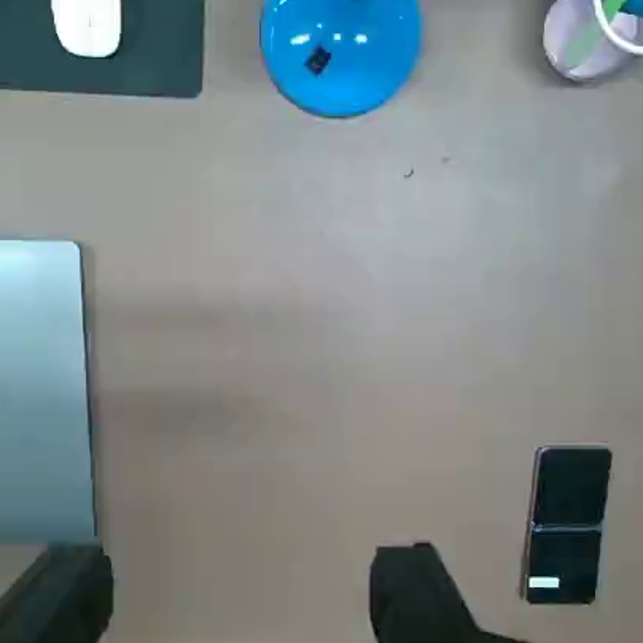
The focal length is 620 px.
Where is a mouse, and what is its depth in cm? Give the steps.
Position in the image: (83, 0)
Edge pixels: (53, 16), (120, 16)
Size in pixels = 120 − 53 = 67 px
True size ≈ 5.6 cm
Depth = focal length × true size / size in pixels = 620 × 5.6 / 67 = 51.8 cm
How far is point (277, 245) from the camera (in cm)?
57.0
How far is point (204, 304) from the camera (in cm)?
58.1
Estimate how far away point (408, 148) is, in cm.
55.3
